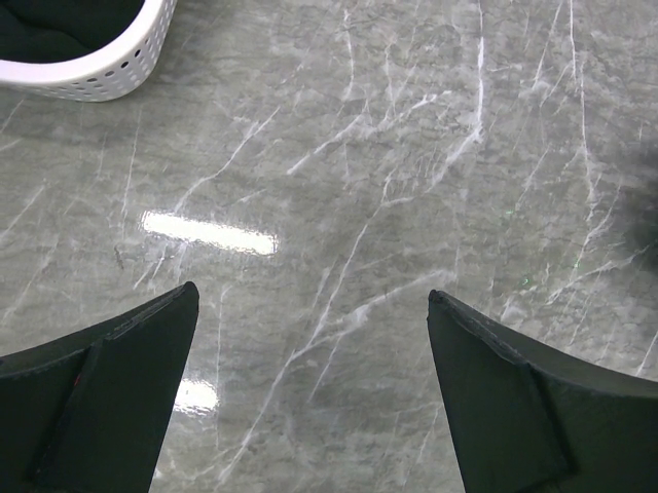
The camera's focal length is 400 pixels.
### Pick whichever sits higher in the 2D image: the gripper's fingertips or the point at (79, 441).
The gripper's fingertips are higher in the 2D image.

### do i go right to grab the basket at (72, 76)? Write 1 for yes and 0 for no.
0

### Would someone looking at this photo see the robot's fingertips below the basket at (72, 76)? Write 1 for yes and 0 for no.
1.

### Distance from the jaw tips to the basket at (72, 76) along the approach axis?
Only counting the approach direction, the basket at (72, 76) is forward of the fingertip plane by 13.8 centimeters.

